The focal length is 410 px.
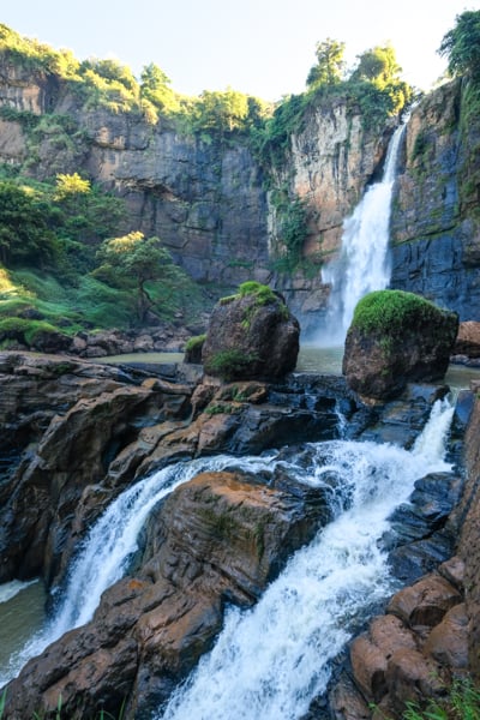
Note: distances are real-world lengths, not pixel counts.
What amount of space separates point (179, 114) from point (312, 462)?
40411mm

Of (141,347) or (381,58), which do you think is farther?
(381,58)

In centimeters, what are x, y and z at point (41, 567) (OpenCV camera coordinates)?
(-464, 483, 955)

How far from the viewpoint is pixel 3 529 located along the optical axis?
9.60 meters

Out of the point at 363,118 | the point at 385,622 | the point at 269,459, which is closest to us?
the point at 385,622

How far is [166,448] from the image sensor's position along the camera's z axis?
30.3 ft

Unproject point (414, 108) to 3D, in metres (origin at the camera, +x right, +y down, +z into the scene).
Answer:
(10.20, -14.69, 23.91)

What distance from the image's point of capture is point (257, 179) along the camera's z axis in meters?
38.2

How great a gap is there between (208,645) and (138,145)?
1568 inches

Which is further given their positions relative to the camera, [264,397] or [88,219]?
[88,219]

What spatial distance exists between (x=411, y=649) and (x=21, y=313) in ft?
62.0

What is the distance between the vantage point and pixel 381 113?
93.2 ft

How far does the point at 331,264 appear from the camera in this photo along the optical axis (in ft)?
100

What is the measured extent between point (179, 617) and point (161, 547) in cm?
145

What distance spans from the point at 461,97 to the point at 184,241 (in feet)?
75.5

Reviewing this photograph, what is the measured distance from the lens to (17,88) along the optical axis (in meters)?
35.3

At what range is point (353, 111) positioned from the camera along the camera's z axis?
1161 inches

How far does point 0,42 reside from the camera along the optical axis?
34.0 metres

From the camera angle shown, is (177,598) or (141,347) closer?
(177,598)

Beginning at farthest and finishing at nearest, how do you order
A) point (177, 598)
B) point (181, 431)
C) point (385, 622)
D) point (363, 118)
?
1. point (363, 118)
2. point (181, 431)
3. point (177, 598)
4. point (385, 622)

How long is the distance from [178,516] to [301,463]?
2343 millimetres

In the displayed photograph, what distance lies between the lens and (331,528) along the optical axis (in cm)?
580

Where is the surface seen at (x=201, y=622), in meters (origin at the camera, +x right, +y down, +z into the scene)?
(-0.48, 3.23, 5.04)
